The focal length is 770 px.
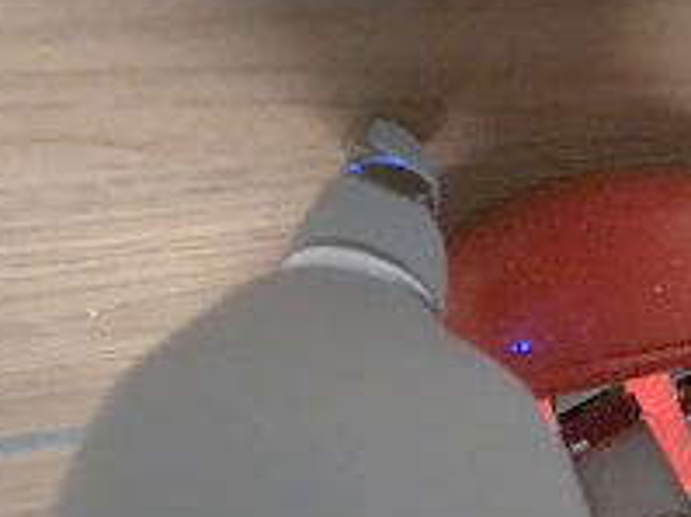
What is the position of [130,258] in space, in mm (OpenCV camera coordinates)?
(-45, 1, 192)

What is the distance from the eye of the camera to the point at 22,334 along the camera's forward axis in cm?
22.4

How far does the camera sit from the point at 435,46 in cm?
13.3

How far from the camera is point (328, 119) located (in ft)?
0.49

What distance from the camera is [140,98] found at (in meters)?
0.14

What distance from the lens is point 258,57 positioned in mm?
135

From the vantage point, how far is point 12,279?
0.20 meters

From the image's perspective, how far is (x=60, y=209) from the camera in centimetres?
17.3

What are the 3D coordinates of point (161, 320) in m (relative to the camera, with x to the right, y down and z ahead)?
(-0.046, 0.017, 0.222)

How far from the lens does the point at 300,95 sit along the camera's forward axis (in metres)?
0.14

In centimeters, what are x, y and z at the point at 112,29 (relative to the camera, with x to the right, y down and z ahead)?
(-3.2, -3.0, 13.0)

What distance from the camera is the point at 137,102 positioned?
145 mm
